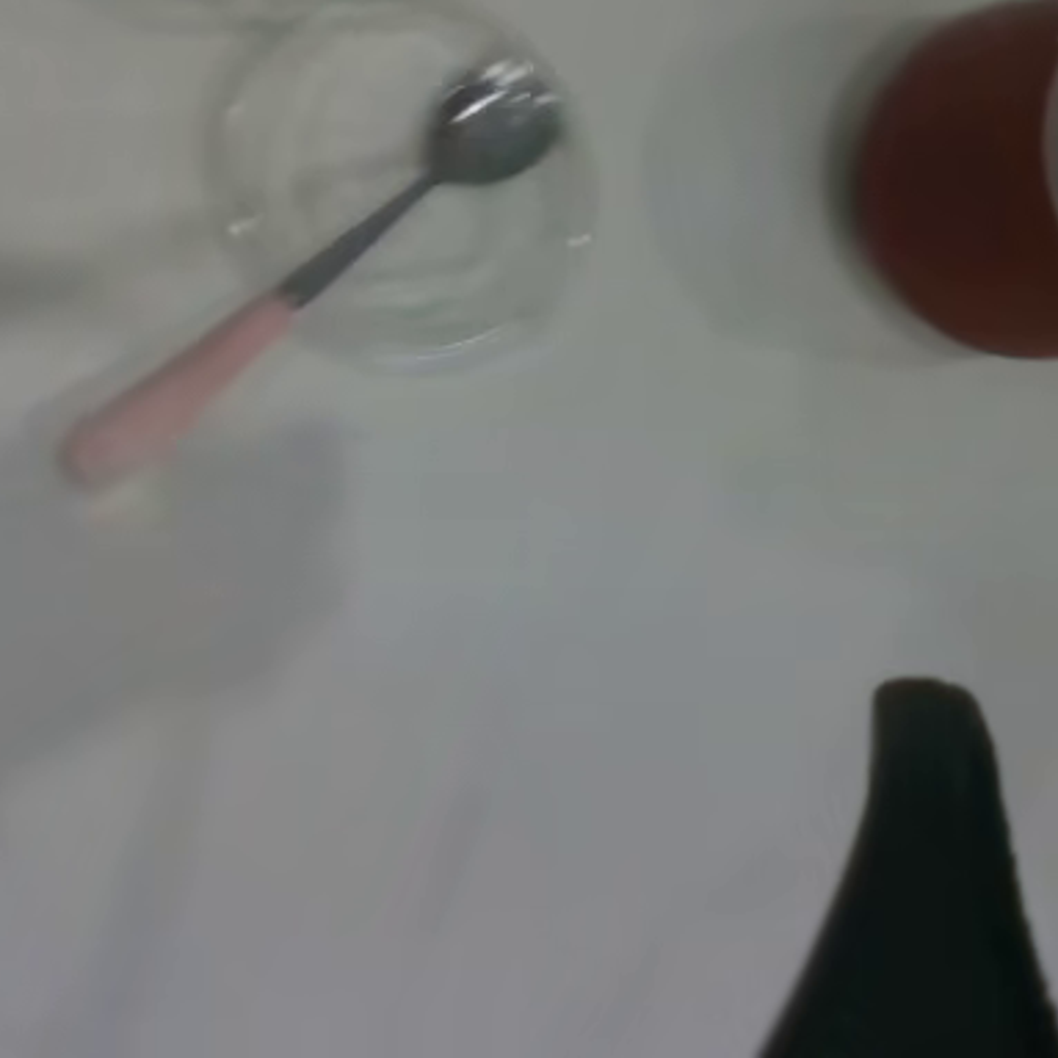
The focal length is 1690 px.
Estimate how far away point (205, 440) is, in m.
0.385
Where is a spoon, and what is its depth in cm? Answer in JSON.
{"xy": [495, 120], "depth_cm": 41.1}
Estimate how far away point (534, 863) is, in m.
0.421
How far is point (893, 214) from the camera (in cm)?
43.1
